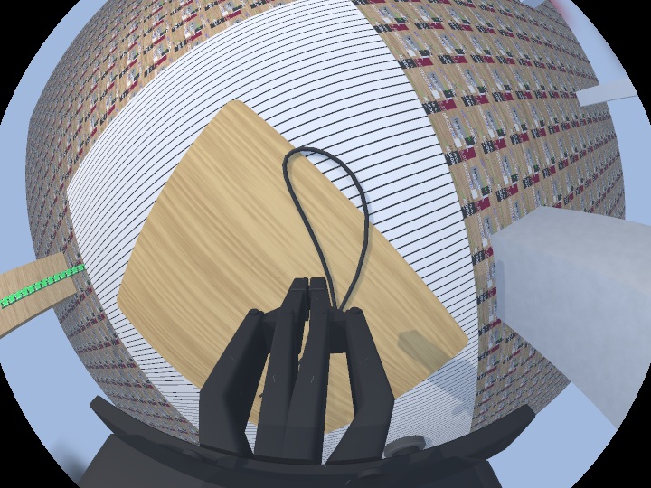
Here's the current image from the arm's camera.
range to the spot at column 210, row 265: 210 millimeters.
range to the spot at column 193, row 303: 220 millimeters.
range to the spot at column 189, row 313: 224 millimeters.
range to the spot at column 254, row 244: 204 millimeters.
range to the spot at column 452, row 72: 778 millimeters.
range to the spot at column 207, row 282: 214 millimeters.
